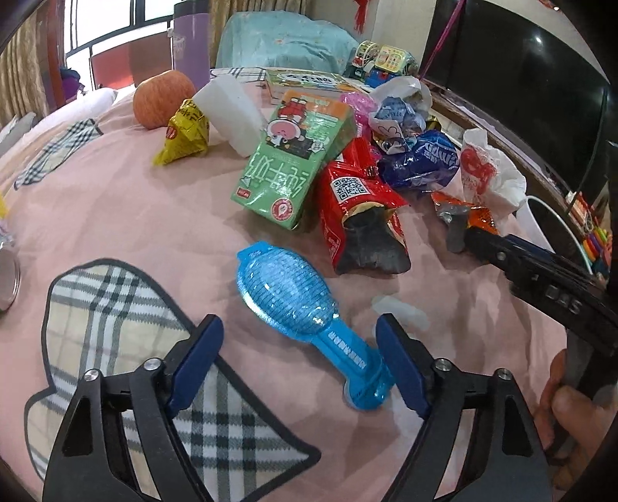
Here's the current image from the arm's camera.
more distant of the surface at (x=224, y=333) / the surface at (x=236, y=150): the surface at (x=236, y=150)
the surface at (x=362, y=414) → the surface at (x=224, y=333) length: 0.079 m
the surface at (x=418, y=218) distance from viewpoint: 0.181 m
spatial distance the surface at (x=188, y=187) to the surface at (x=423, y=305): 0.192 m
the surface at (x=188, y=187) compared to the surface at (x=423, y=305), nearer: the surface at (x=423, y=305)
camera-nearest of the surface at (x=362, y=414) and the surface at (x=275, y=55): the surface at (x=362, y=414)
